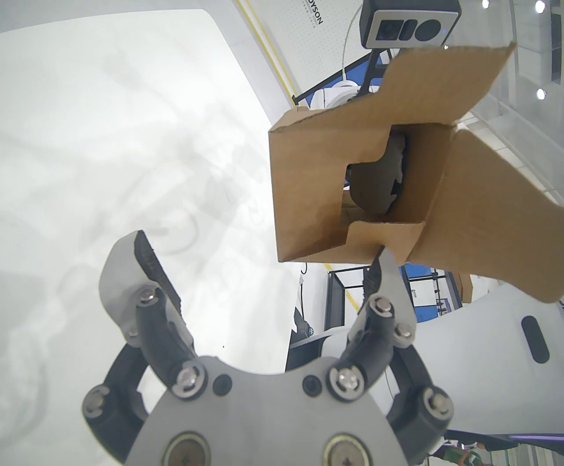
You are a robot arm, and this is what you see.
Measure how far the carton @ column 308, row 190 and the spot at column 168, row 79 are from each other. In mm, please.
348 mm
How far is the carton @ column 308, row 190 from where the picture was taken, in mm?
111 mm
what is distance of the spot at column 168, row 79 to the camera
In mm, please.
315 mm
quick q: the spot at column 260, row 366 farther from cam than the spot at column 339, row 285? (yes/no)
no
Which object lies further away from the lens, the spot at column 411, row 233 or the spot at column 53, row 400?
the spot at column 53, row 400
